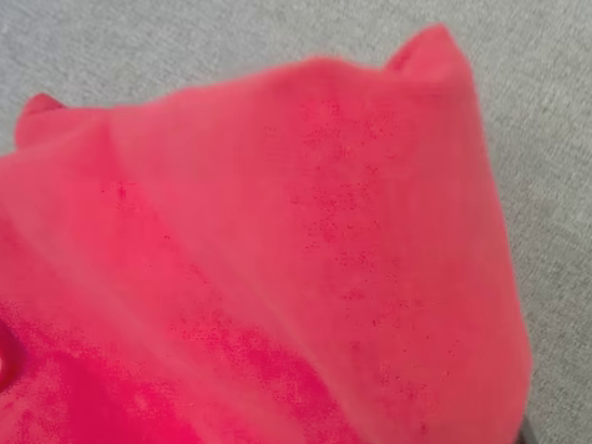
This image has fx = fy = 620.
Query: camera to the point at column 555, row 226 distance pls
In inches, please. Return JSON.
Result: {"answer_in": 7.4}
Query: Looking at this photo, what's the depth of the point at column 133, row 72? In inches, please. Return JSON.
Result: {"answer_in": 10.0}
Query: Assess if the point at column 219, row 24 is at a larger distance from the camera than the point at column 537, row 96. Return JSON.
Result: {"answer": true}
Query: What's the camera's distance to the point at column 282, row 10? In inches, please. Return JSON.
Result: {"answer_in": 9.7}
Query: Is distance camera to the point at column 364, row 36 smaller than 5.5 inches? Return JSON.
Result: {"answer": false}
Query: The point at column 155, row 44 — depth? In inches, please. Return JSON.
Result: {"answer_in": 10.1}
